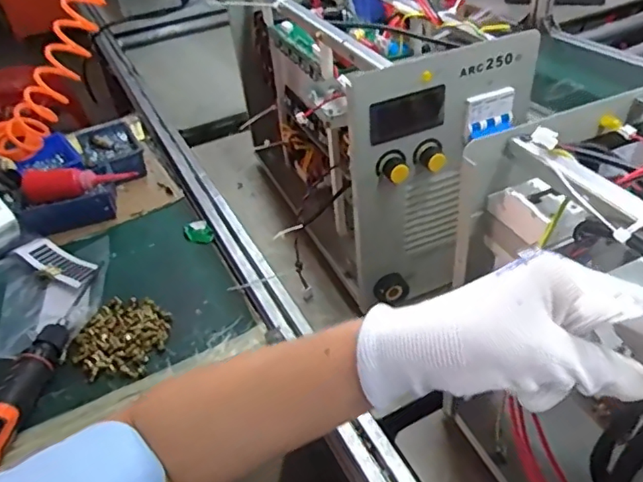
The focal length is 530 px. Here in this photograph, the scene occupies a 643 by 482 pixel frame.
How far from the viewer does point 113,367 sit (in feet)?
2.052

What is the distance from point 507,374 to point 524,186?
167 millimetres

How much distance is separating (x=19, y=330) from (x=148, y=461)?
0.441 metres

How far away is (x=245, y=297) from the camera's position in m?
0.699

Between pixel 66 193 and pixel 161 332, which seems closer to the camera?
pixel 161 332

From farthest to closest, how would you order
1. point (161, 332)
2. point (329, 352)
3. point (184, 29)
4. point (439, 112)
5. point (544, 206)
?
point (184, 29)
point (161, 332)
point (439, 112)
point (544, 206)
point (329, 352)

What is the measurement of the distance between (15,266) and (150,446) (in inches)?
22.74

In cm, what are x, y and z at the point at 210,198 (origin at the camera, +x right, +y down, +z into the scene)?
(-19.0, -7.3, 91.1)

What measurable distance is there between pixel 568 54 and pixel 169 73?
1.099 m

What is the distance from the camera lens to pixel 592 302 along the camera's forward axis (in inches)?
9.74

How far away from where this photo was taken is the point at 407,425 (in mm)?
547

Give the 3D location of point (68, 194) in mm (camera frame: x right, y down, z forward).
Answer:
(-404, -75, 853)

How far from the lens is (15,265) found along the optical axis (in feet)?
2.576

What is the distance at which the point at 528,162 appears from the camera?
36.9 centimetres

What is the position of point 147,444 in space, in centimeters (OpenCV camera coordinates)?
(-10.9, 12.8, 33.5)

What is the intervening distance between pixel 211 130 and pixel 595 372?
1035mm

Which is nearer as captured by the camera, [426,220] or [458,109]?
[458,109]

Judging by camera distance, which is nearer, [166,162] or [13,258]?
[13,258]

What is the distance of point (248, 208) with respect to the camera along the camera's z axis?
90.1 centimetres

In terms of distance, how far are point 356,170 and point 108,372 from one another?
373 mm

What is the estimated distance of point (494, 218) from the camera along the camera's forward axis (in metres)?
0.397

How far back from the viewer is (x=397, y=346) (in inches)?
10.51

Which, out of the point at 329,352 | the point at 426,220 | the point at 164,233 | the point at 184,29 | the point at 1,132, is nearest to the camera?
the point at 329,352
